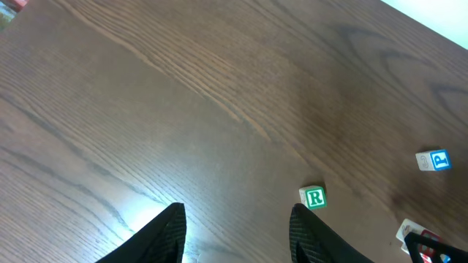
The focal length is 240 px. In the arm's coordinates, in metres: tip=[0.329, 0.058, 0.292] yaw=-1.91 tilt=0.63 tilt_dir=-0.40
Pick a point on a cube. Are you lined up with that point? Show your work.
Cube: pixel (433, 159)
Spot straight below the gripper: (225, 183)
Error right in the picture: about 0.332 m
Error up in the picture: about 0.042 m
Picture right, in the arm's axes = (cos(yaw), sin(yaw)) = (cos(-1.91), sin(-1.91)) = (-0.333, -0.943)
Picture up, in the arm's axes = (-sin(yaw), cos(yaw)) = (0.943, -0.333)
Move = error right * picture right + error up * picture up = 0.332 * (-0.333, -0.943) + 0.042 * (0.943, -0.333) = (-0.071, -0.327) m
New position = tip + move = (0.329, 0.058) + (-0.071, -0.327) = (0.258, -0.269) m
Length of the move = sqrt((-0.071)^2 + (-0.327)^2) = 0.335 m
Lined up (within 0.02 m)? 0.335 >= 0.02, so no
